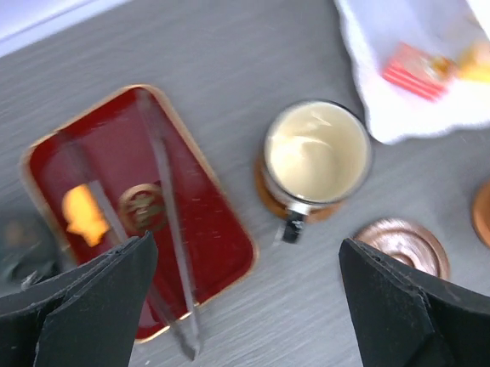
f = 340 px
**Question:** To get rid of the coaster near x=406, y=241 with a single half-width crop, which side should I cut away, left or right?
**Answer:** right

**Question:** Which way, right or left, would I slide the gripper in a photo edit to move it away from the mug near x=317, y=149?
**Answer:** left

